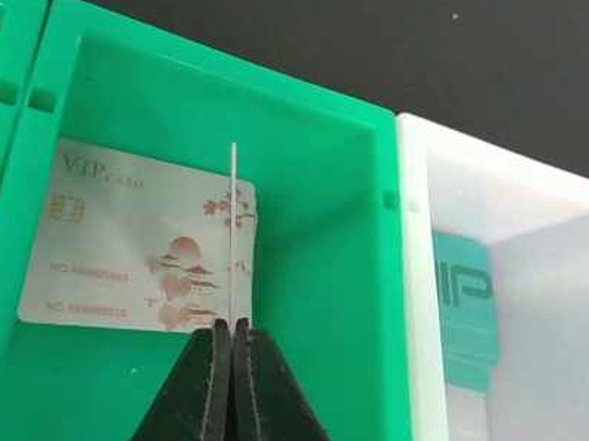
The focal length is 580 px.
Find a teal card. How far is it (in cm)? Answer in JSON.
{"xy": [467, 302], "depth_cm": 26.7}
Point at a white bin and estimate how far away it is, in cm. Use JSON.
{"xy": [520, 163], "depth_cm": 22.6}
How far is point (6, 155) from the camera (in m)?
0.142
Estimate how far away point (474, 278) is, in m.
0.275
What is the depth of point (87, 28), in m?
0.163
